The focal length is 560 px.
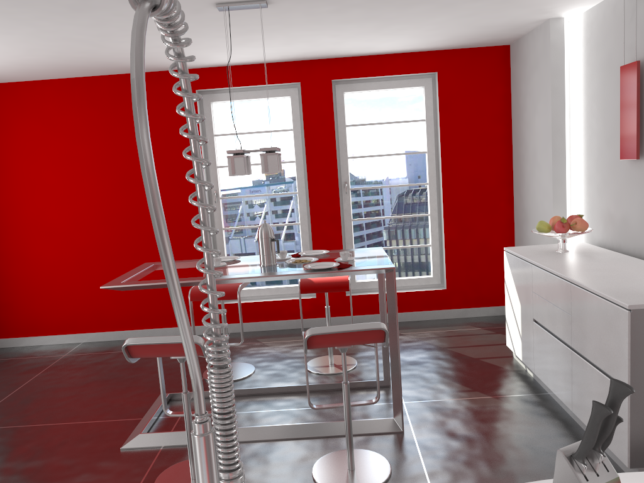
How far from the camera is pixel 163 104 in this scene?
5342 millimetres

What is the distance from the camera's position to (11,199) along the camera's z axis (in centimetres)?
548

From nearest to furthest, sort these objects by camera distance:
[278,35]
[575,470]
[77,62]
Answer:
[575,470]
[278,35]
[77,62]

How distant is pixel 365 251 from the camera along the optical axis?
3.79 m

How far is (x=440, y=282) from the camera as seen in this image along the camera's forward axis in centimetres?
566

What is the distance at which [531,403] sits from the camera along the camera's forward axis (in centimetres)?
357

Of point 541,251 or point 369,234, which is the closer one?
point 541,251

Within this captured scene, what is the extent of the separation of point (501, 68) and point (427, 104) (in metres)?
0.75

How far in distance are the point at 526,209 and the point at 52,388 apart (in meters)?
4.32

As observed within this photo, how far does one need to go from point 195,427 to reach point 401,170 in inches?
199

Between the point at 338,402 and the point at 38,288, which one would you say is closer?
the point at 338,402

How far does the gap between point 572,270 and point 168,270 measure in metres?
3.20

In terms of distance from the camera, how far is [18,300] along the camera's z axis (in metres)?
5.62

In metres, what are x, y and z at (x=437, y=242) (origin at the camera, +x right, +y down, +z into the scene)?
(1.16, 0.01, 5.60)

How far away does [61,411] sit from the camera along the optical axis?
3.97 meters

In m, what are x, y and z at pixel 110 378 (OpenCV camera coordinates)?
(-1.73, 1.12, 4.57)

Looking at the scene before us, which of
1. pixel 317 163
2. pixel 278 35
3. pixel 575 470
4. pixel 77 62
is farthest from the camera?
pixel 317 163

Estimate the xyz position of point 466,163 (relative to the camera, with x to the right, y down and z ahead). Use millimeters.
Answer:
(1393, -756, 5384)

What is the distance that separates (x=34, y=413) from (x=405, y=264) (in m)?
3.49

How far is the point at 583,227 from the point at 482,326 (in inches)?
68.8

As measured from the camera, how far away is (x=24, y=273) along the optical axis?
18.3 feet

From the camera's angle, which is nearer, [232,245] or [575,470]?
[575,470]

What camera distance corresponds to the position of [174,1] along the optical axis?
595 mm
